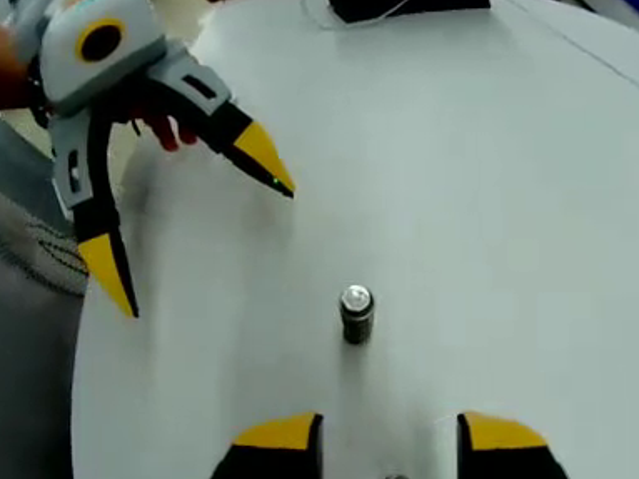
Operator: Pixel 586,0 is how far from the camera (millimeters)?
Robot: 1838 millimeters
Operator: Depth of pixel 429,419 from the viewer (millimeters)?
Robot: 165 millimeters
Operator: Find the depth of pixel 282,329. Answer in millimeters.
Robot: 200 millimeters
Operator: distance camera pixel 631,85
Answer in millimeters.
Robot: 296 millimeters
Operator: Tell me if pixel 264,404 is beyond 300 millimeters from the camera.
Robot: no
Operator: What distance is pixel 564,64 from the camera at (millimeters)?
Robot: 313 millimeters
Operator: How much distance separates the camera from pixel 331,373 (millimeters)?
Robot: 185 millimeters
